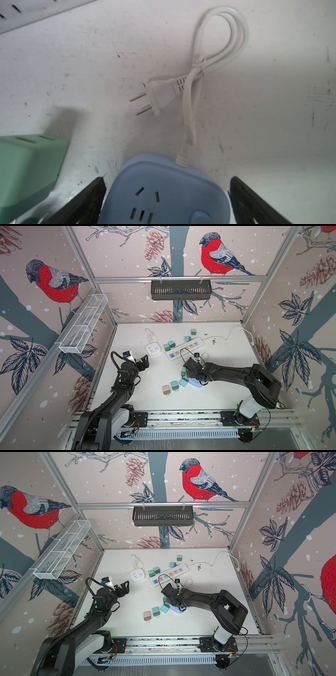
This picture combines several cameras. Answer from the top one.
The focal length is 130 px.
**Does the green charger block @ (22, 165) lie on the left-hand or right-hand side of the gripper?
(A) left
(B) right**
A

